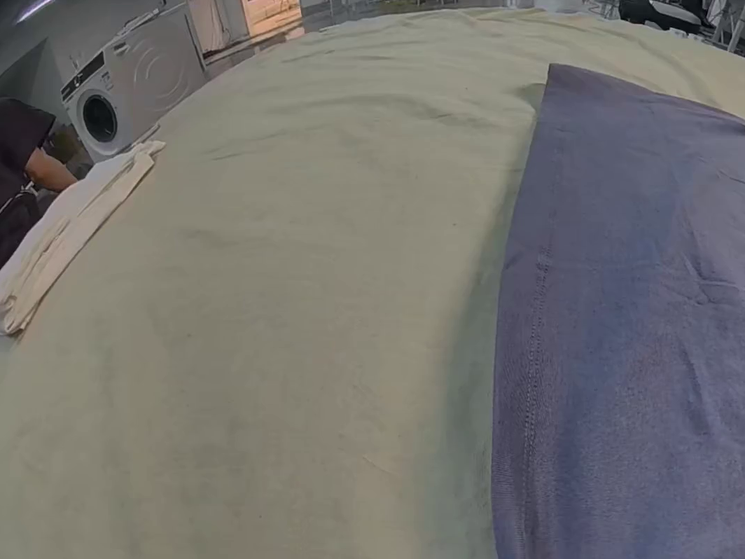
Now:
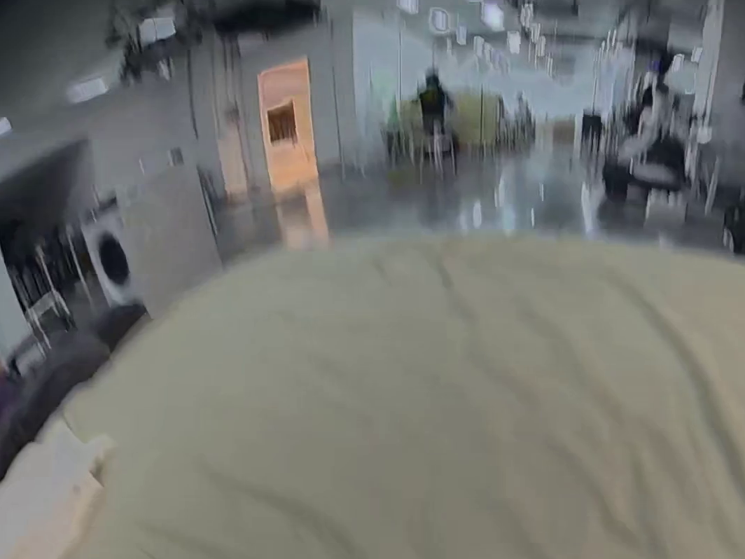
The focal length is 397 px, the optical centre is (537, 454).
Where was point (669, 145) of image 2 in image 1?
out of view
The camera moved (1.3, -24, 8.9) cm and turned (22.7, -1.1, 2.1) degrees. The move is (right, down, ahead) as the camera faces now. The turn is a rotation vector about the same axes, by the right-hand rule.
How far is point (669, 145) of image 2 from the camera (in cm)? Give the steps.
In image 1: out of view, so can't triangulate
Depth: about 286.0 cm
